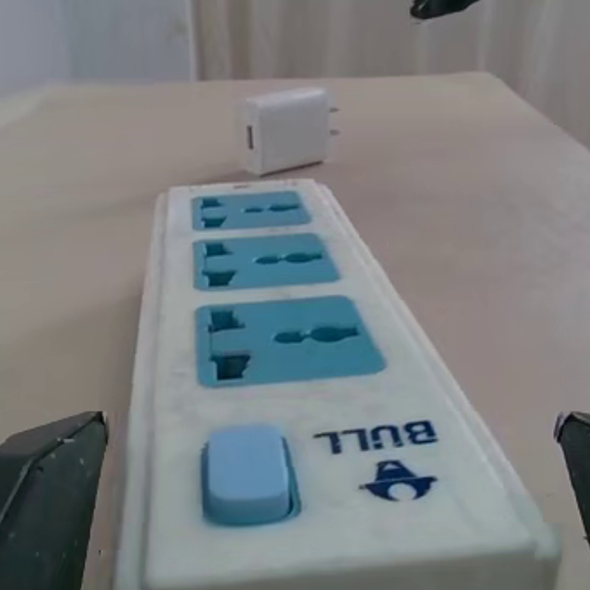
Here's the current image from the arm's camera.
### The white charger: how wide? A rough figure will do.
roughly 0.05 meters

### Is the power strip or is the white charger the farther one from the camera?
I think the white charger.

